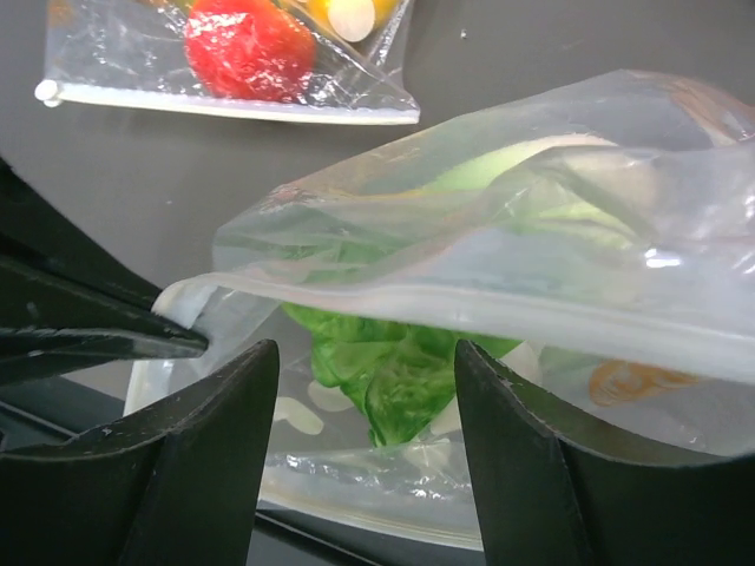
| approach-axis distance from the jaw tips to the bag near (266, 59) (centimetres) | 19 |
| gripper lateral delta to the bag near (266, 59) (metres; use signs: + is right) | -0.06 |
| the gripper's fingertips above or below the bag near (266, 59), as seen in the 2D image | below |
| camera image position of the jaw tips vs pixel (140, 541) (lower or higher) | higher |
